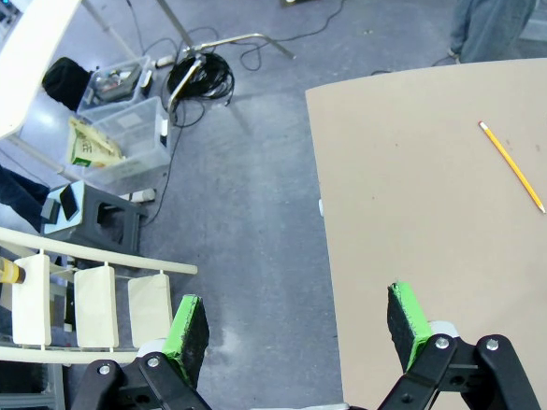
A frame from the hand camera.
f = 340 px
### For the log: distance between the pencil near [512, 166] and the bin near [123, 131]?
Best guess: 198.6 cm.

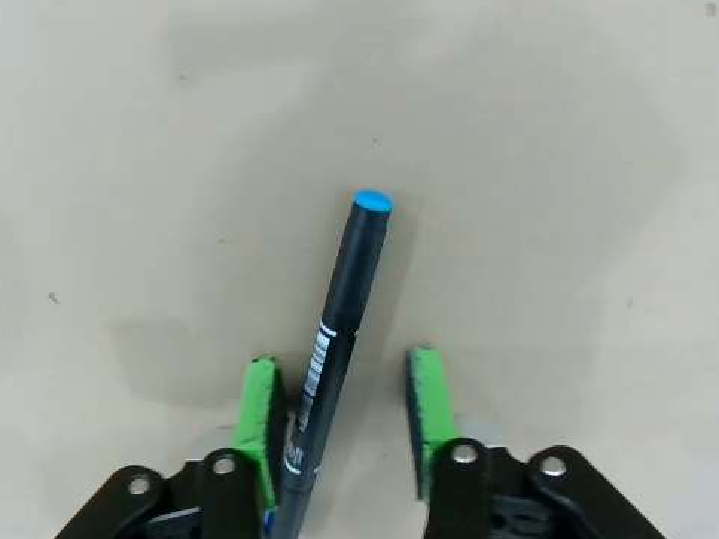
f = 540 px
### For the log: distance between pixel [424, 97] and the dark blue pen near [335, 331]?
Best guess: 6.1 cm.

